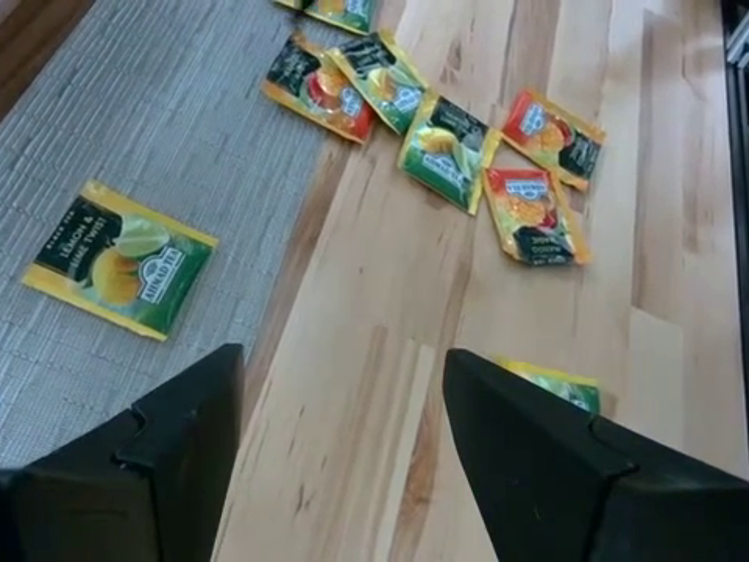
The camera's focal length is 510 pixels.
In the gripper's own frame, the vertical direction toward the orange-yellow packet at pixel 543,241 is down.
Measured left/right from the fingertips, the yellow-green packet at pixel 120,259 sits 0.109 m to the left.
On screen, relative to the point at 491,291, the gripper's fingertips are lower.
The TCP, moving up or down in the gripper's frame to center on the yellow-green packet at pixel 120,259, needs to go 0.022 m down.
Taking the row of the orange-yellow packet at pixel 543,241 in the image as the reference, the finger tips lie below it.
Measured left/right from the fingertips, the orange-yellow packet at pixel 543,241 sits 0.148 m to the right.
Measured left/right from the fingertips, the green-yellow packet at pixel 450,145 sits 0.086 m to the right.
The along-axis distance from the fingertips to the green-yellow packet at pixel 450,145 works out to 0.265 m.
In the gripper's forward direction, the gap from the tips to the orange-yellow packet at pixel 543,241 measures 0.235 m.
